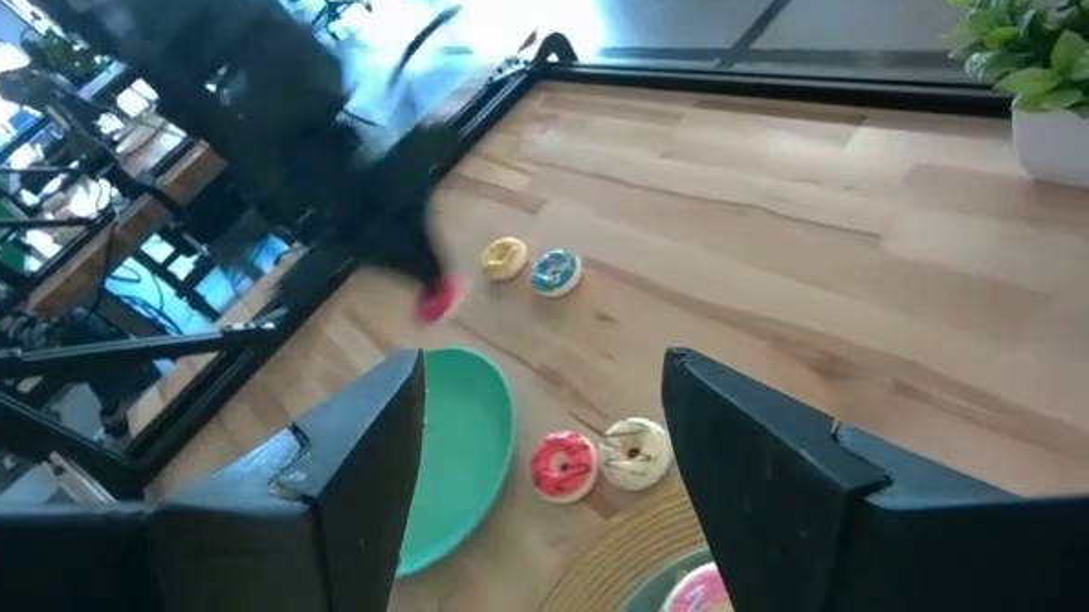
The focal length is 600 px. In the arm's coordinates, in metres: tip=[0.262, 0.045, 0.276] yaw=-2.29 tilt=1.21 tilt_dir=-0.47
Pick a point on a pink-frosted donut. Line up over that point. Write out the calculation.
Pink-frosted donut: pixel (565, 459)
Going straight down, the gripper lands: below the image
Error right in the image ≈ -0.130 m
Error up in the image ≈ 0.140 m
Image right, in the arm's axes = (cos(yaw), sin(yaw)) = (cos(-2.29), sin(-2.29)) = (-0.659, -0.752)
Image up, in the arm's axes = (-sin(yaw), cos(yaw)) = (0.752, -0.659)
Move = error right × image right + error up × image up = -0.130 × (-0.659, -0.752) + 0.140 × (0.752, -0.659) = (0.191, 0.005) m
New position = tip + move = (0.262, 0.045) + (0.191, 0.005) = (0.453, 0.050) m
Distance to move = √(0.191² + 0.005²) = 0.191 m
Already lined up (within 0.02 m)? 0.191 ≥ 0.02, so no
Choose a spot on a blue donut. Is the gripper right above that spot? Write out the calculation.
Blue donut: pixel (558, 266)
Going straight down, the gripper lands: below the image
Error right in the image ≈ -0.123 m
Error up in the image ≈ 0.332 m
Image right, in the arm's axes = (cos(yaw), sin(yaw)) = (cos(-2.29), sin(-2.29)) = (-0.659, -0.752)
Image up, in the arm's axes = (-sin(yaw), cos(yaw)) = (0.752, -0.659)
Move = error right × image right + error up × image up = -0.123 × (-0.659, -0.752) + 0.332 × (0.752, -0.659) = (0.331, -0.126) m
New position = tip + move = (0.262, 0.045) + (0.331, -0.126) = (0.593, -0.081) m
Distance to move = √(0.331² + (-0.126)²) = 0.354 m
Lined up (within 0.02 m)? 0.354 ≥ 0.02, so no
